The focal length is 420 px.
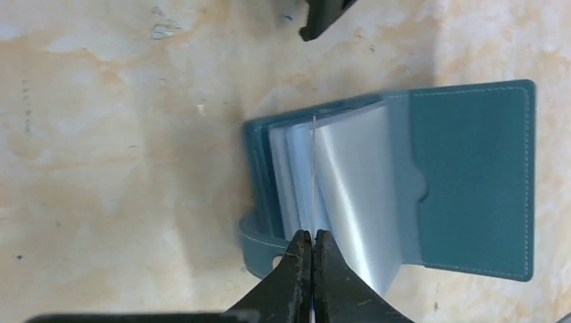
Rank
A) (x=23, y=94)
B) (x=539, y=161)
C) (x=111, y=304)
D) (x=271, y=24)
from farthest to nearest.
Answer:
1. (x=539, y=161)
2. (x=271, y=24)
3. (x=111, y=304)
4. (x=23, y=94)

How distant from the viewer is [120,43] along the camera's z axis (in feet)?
0.535

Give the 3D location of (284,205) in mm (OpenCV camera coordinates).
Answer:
(0, 20, 192)

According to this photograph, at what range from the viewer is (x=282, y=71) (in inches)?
7.86

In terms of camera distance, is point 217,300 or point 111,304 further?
point 217,300

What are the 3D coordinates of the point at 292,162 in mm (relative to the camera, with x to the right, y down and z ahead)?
(3, 1, 186)

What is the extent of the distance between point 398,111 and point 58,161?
0.157m

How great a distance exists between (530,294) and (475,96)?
0.826 feet

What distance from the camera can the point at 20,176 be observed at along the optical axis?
151 millimetres

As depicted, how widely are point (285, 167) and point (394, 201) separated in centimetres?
7.4

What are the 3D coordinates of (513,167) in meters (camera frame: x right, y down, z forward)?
(0.111, 0.003, 0.198)

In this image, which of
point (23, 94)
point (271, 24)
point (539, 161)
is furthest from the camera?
point (539, 161)

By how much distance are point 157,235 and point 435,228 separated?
0.485 ft

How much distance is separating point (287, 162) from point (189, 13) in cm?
7.3

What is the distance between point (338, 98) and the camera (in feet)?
0.716

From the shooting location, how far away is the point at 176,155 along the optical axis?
17.8 centimetres

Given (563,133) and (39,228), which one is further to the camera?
(563,133)

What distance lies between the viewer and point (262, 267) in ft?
0.609

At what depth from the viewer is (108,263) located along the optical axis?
0.554 feet

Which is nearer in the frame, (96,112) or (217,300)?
(96,112)

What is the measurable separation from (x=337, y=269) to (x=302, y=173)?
0.285ft

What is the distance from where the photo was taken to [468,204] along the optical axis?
0.216 meters

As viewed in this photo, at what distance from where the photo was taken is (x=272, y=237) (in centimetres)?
18.7
